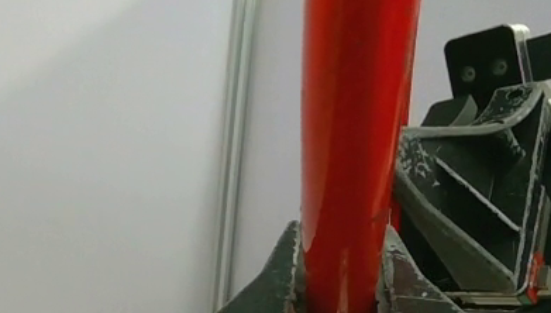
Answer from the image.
Measured in 3D, the distance from point (475, 133) to point (376, 28) is 17.9 cm.
From the viewpoint of this photo, point (523, 260) is 21.5 cm away.
Point (376, 28) lies at roughly 7.0 cm from the camera.
The distance from point (495, 130) to point (291, 23) is 78.9 cm.
With point (57, 83) set to zero depth, point (291, 23) sits at 24.0 cm.
The depth at point (495, 130) is 23.9 cm.
